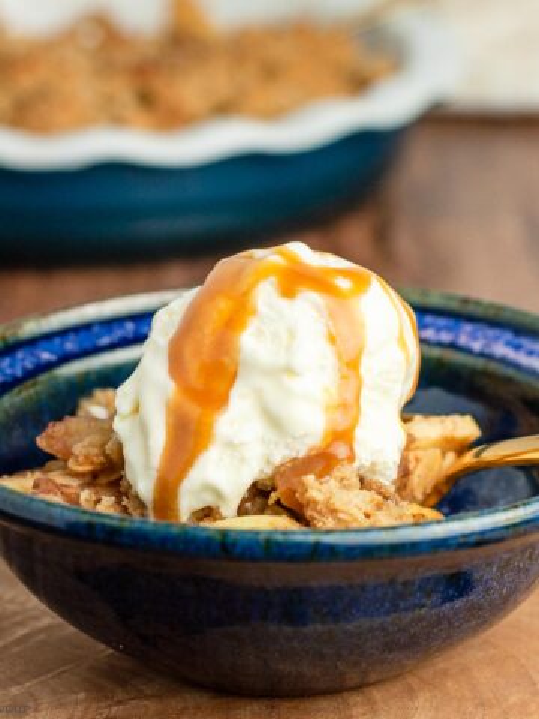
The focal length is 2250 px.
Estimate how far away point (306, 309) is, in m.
0.507
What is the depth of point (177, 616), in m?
0.468
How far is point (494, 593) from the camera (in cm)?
48.2
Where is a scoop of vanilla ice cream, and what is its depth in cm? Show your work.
Position in the image: (273, 393)
Opposite edges: (123, 450), (413, 339)
Apparent size = sqrt((413 - 123)^2 + (450 - 339)^2) = 311 px
Actual size ≈ 7.0 cm
Distance from the camera = focal length * actual size / apparent size = 2250 * 7.0 / 311 = 50.6 cm
